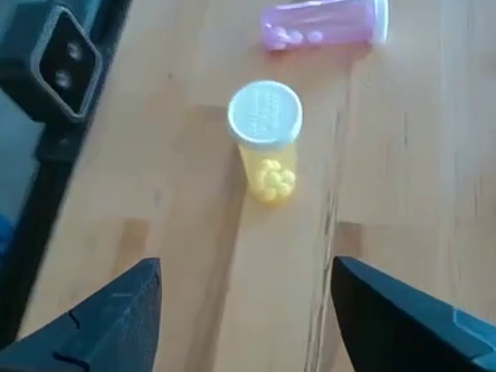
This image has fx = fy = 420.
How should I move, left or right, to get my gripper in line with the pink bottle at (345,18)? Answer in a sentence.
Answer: To center on the pink bottle at (345,18), the arm must translate right.
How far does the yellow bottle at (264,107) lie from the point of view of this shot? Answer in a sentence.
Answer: Along the camera's viewing axis, the yellow bottle at (264,107) is 15.1 centimetres out.
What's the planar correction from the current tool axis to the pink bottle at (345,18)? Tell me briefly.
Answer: The gripper should go 5.7 centimetres right and 6.7 centimetres up.
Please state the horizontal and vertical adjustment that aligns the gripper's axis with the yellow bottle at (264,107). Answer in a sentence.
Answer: The planar move that aligns the end effector with the yellow bottle at (264,107) is 0.7 centimetres right and 3.4 centimetres up.
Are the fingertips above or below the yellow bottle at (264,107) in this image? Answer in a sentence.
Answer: The fingertips appear below the yellow bottle at (264,107) in the image.
